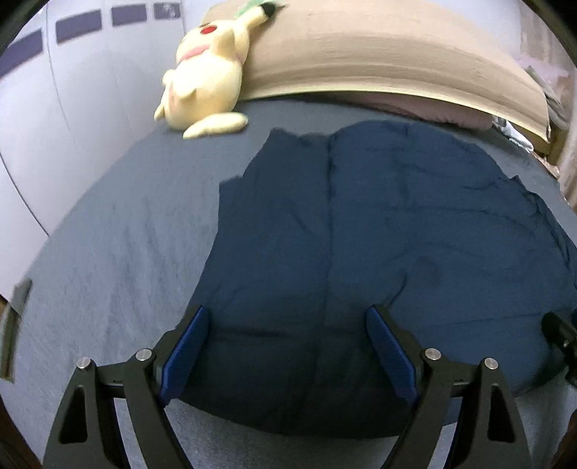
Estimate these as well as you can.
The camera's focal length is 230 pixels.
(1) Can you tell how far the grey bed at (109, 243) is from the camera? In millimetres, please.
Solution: I'd say 203 mm.
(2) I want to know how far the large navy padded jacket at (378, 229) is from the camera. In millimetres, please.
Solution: Estimated at 150 mm.
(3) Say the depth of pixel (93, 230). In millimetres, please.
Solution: I'd say 222 mm.
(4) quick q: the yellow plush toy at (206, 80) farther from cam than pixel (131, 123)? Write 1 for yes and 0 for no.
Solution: 0
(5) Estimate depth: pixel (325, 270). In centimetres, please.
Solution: Maybe 12.9 cm.
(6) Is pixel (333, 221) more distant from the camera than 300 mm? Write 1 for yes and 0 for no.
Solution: 0
